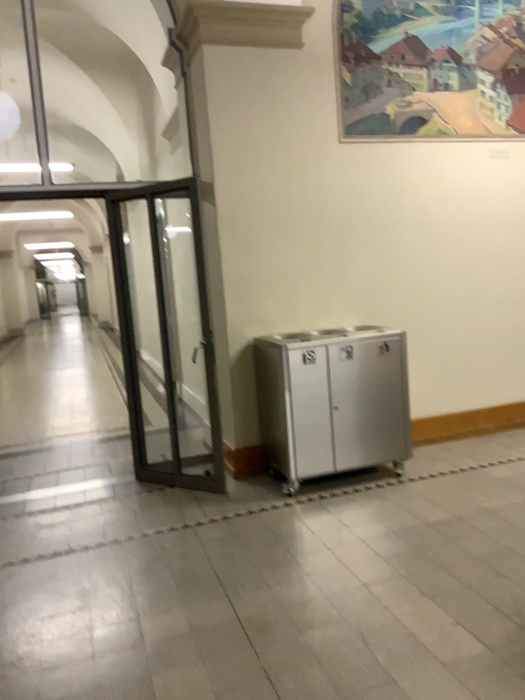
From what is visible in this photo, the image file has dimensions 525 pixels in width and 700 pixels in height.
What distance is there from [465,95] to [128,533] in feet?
13.2

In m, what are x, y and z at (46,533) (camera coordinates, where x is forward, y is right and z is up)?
(3.52, -1.30, -1.15)

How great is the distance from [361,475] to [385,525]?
736 millimetres

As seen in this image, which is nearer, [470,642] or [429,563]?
[470,642]

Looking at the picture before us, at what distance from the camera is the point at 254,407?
4273 millimetres

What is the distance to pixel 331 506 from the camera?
3.61 meters

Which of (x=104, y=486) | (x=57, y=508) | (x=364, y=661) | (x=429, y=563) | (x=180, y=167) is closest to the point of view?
(x=364, y=661)

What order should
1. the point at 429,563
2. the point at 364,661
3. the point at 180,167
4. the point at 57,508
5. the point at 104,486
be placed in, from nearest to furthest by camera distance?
the point at 364,661
the point at 429,563
the point at 57,508
the point at 104,486
the point at 180,167

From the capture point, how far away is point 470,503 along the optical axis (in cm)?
348

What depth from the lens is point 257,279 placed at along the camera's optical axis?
13.7ft

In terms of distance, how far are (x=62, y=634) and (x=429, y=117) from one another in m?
4.18

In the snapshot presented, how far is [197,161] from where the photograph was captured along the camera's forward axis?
4.25 m

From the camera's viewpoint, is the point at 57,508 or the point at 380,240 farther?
the point at 380,240

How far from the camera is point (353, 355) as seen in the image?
380cm

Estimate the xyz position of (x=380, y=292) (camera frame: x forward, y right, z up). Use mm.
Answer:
(4504, 917, 384)

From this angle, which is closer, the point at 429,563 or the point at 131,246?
the point at 429,563

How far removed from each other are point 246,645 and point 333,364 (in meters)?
1.88

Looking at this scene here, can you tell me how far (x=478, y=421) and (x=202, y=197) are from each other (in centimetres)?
286

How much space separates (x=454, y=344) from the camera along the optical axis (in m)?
4.74

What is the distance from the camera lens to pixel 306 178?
423 cm

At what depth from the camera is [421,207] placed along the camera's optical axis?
4.55 metres

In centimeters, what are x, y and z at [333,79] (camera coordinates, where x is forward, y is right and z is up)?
(423, 52, 191)

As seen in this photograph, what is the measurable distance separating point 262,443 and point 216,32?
2.89 metres
